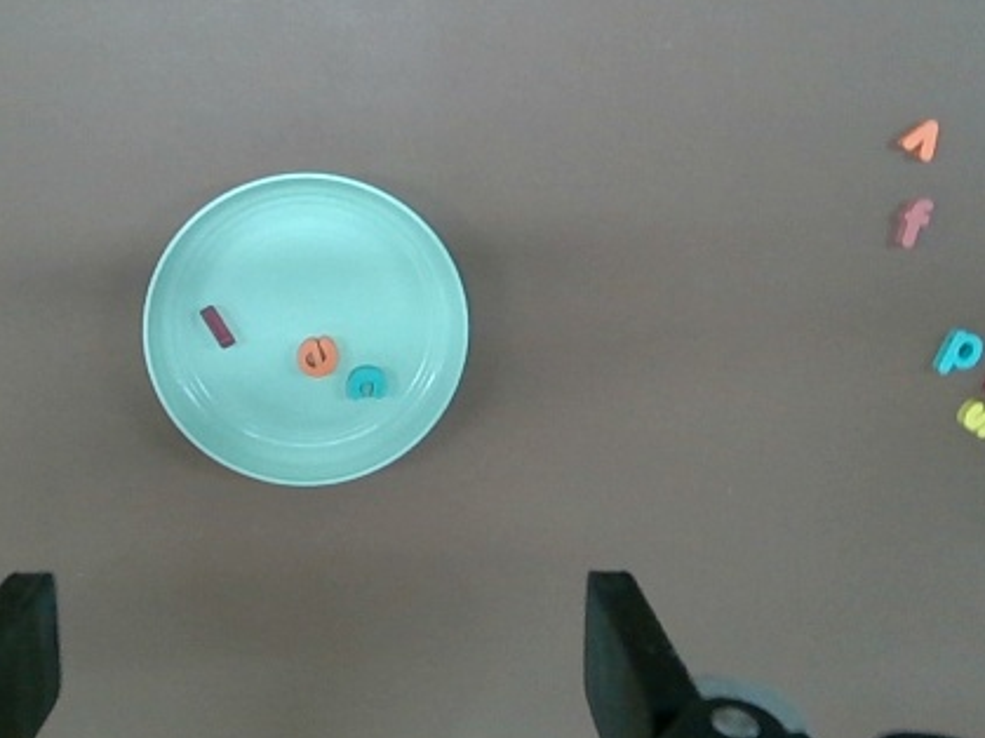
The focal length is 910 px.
- What's the camera's distance to the green plate?
A: 188.1 cm B: 342.5 cm C: 56.7 cm D: 103.3 cm
- C
- Hey, how wide's the green plate?
A: 203.7 cm B: 93.3 cm C: 19.6 cm D: 42.7 cm
- C
